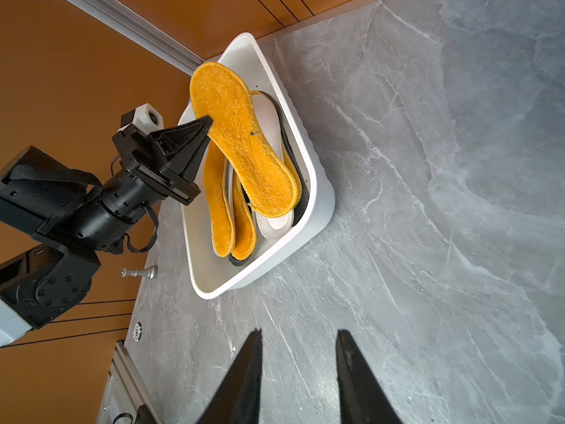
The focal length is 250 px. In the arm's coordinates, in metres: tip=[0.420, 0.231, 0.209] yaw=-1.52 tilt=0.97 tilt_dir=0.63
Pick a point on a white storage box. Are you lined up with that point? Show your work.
White storage box: pixel (217, 276)
Where the gripper would land, going straight down: (428, 308)
Offset right in the image ≈ -0.282 m
Offset up in the image ≈ 0.029 m
Image right, in the arm's axes = (cos(yaw), sin(yaw)) = (cos(-1.52), sin(-1.52)) = (0.051, -0.999)
Image up, in the arm's axes = (-sin(yaw), cos(yaw)) = (0.999, 0.051)
Move = offset right * image right + offset up * image up = -0.282 * (0.051, -0.999) + 0.029 * (0.999, 0.051) = (0.015, 0.283) m
Goal = tip + move = (0.420, 0.231) + (0.015, 0.283) = (0.435, 0.514) m
Distance to move = sqrt(0.015^2 + 0.283^2) = 0.283 m
Lined up (within 0.02 m)? 0.283 >= 0.02, so no
